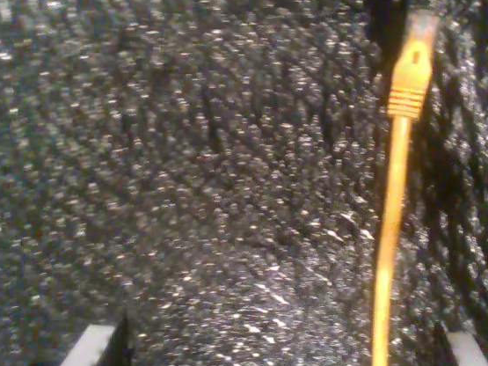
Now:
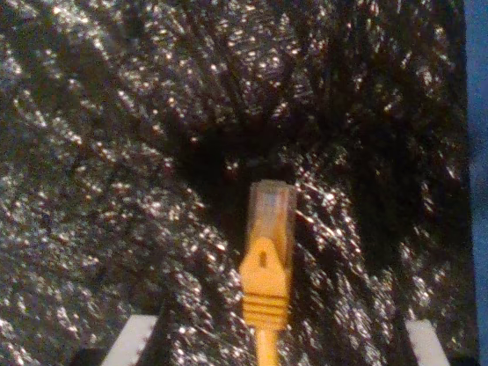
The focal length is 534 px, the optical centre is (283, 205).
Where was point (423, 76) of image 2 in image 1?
out of view
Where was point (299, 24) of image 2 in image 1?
out of view
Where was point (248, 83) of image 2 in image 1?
out of view
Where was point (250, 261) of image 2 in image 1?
[405, 59]
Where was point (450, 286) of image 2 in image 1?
out of view
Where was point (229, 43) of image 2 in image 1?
out of view
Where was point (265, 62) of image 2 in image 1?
out of view
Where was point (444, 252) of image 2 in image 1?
out of view
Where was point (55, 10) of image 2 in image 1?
out of view
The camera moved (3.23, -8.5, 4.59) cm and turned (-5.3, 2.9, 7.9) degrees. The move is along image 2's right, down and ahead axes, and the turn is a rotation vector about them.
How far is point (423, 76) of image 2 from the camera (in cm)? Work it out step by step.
Same point in image 1: out of view, so can't triangulate
Depth ≈ 13.7 cm
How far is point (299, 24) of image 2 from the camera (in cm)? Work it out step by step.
Same point in image 1: out of view, so can't triangulate
Depth ≈ 12.8 cm
